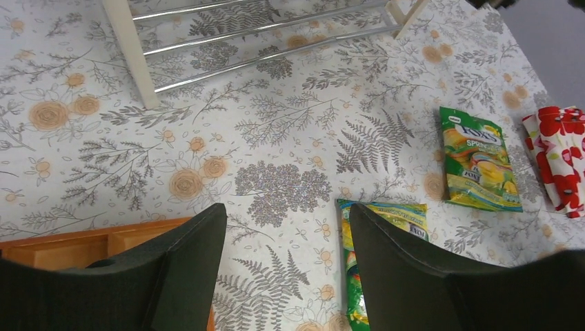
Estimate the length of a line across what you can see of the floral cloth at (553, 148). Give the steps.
True size ≈ 16.3 cm
Opposite edges: (553, 107), (553, 204)
Size in the image = 204 - 107 = 97 px
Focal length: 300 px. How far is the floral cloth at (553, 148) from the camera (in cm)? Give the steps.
Depth = focal length · true size / size in the image = 300 · 16.3 / 97 = 50.4 cm
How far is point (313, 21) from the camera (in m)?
0.509
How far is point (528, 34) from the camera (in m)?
0.650
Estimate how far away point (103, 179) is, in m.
0.345
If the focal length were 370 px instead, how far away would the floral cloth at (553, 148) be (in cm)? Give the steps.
Depth = focal length · true size / size in the image = 370 · 16.3 / 97 = 62.2 cm
